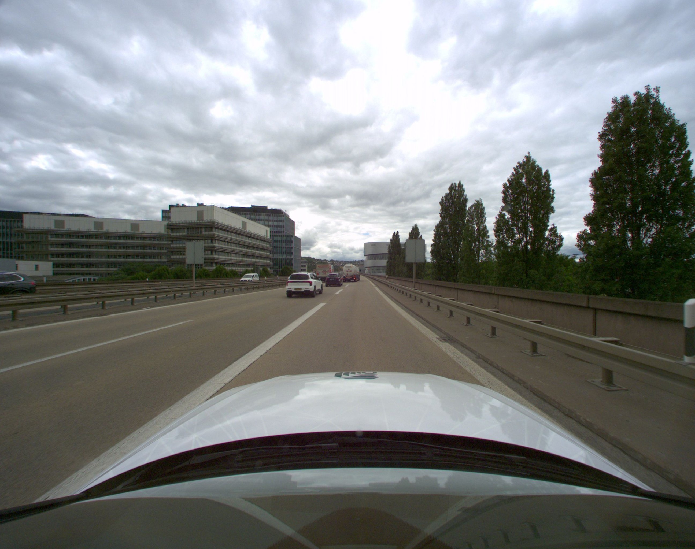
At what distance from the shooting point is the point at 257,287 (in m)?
27.8

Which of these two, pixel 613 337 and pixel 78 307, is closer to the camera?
pixel 613 337

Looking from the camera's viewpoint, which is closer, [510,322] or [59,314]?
[510,322]

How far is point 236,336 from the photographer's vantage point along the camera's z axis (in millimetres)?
6299

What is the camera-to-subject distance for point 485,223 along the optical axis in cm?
3462

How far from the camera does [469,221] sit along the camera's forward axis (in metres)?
34.9

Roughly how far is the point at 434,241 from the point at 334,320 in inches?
1616

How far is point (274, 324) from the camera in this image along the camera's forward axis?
7.89 metres

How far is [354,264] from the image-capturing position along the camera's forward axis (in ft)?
154

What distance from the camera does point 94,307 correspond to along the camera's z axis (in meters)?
10.9

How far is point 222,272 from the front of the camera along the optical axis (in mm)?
63975

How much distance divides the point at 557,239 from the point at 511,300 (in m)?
22.2

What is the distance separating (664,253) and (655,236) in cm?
96

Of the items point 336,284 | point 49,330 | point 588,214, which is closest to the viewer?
point 49,330

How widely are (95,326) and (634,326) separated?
12.2 m

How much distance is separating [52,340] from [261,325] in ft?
14.5

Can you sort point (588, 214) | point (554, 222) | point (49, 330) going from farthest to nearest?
1. point (554, 222)
2. point (588, 214)
3. point (49, 330)

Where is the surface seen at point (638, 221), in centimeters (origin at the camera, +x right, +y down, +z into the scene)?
(1540, -275, 1399)

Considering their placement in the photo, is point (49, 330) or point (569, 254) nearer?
point (49, 330)

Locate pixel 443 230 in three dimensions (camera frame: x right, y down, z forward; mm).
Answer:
(15482, -7211, 44297)

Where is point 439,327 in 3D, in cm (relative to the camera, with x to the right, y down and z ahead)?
(240, 148, 717)

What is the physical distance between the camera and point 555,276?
24734 mm

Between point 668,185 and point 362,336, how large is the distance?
18.6 meters
